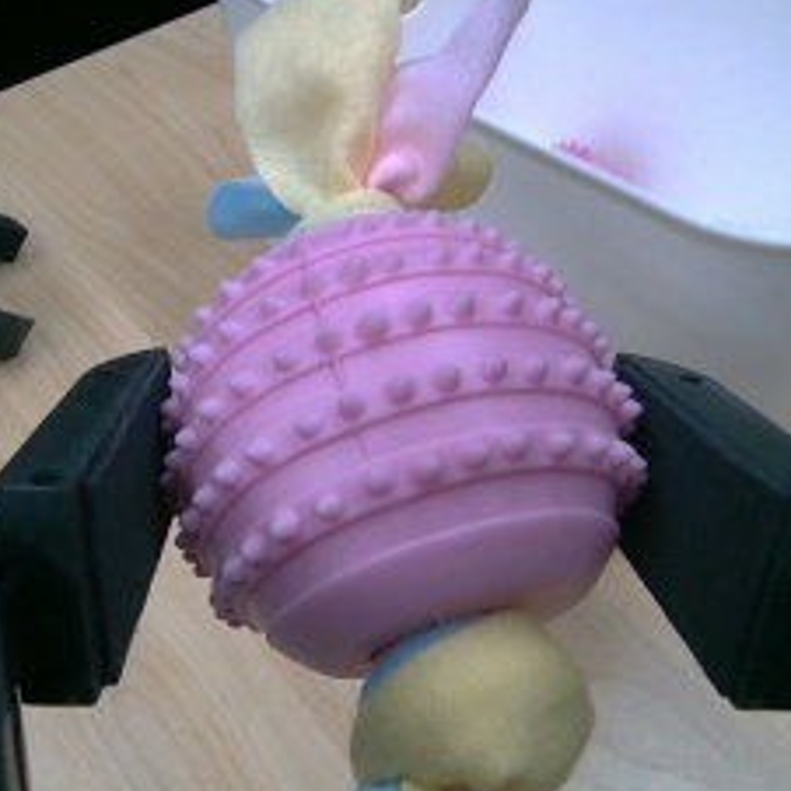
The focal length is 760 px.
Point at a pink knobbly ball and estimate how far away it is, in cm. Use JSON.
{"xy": [400, 435], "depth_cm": 7.7}
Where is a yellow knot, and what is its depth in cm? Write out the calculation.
Position in the image: (470, 726)
Opposite edges: (358, 705), (593, 705)
Size in the image = 593 - 358 = 235 px
Actual size ~ 2.4 cm
Depth = focal length * actual size / size in the image = 760 * 2.4 / 235 = 7.8 cm
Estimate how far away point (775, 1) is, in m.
0.29
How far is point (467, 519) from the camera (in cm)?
7.5
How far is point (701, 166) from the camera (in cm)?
34.6
